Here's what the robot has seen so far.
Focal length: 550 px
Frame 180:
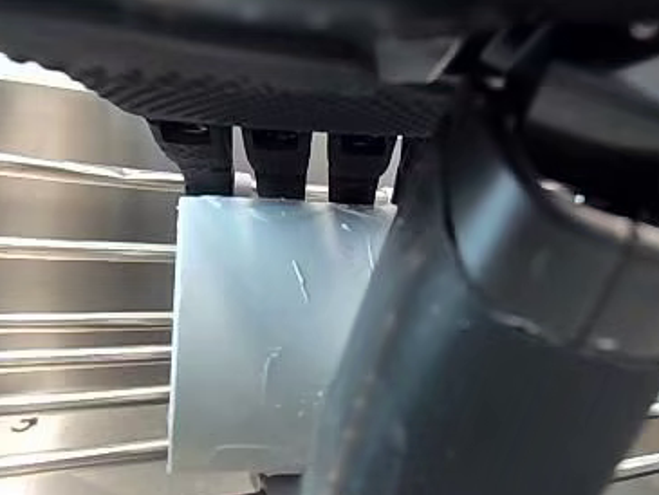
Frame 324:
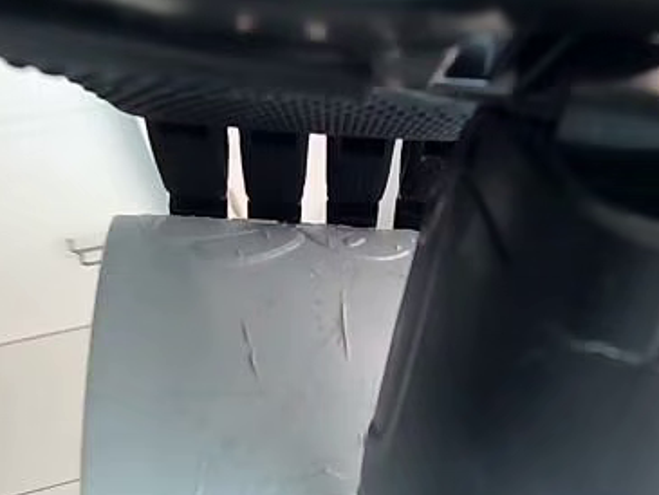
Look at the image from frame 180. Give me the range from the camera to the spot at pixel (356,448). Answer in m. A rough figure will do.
0.06 m
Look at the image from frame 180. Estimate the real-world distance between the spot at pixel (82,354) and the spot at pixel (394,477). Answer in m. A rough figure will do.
0.18 m
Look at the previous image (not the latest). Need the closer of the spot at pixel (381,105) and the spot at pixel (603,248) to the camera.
the spot at pixel (603,248)
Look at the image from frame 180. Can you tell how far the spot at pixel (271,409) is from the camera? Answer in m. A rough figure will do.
0.10 m
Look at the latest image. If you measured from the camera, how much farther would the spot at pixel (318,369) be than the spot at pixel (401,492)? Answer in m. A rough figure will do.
0.03 m
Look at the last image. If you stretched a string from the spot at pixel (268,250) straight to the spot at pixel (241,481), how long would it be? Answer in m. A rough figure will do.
0.04 m
